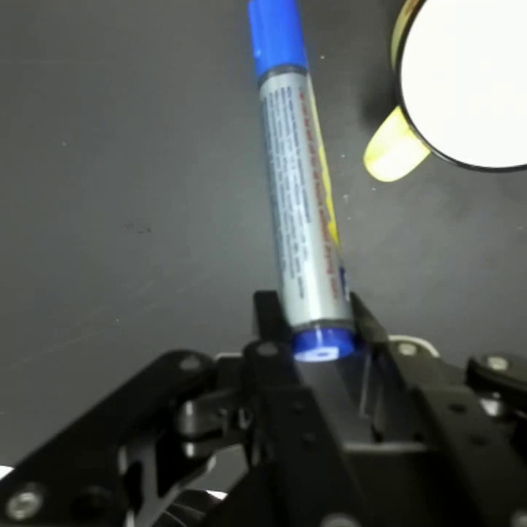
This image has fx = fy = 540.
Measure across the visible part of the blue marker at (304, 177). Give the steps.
True span ≈ 1.8 cm
Edge pixels: (269, 184), (327, 174)
Span in pixels = √((327 − 269)² + (184 − 174)²) = 59 px
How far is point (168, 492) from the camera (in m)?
0.114
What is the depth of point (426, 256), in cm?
36.4
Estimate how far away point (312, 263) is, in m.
0.152
